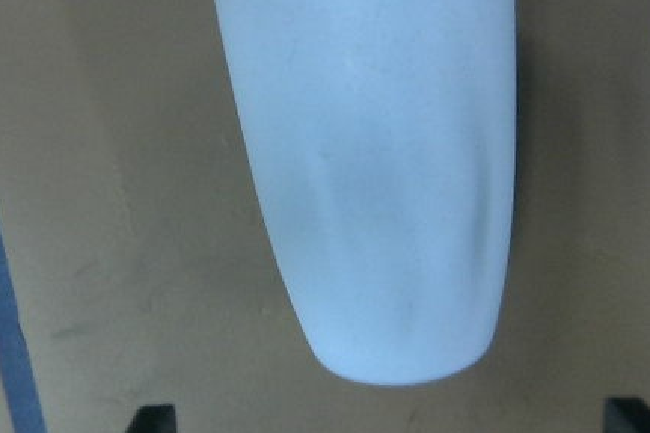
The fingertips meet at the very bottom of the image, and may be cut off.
1. Camera-to-cup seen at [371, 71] range?
15.9 centimeters
2. How far is the cup from the tool's pointing line, up or down, in the wrist camera image?
7.9 centimeters up
3. To get my fingers lined up with the cup, which way and how far do I move sideways?
0.3 centimeters to the left
